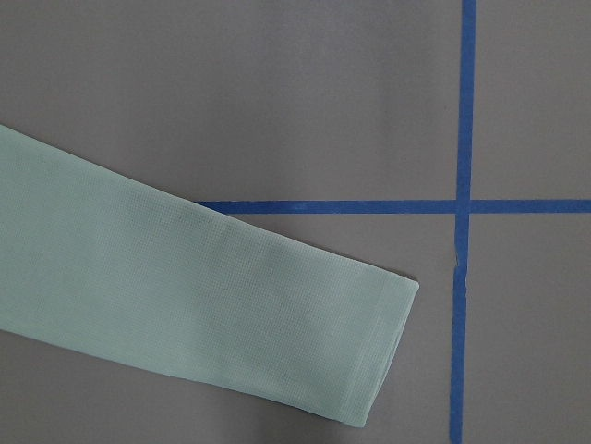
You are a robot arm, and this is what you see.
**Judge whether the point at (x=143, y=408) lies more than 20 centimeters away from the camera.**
yes

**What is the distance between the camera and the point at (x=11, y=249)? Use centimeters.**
34.7 centimeters

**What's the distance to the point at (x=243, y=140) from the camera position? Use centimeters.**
32.5 centimeters

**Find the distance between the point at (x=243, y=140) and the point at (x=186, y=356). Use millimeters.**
178 millimeters

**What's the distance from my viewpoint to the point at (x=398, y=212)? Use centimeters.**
32.2 centimeters

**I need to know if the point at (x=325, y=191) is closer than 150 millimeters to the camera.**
no

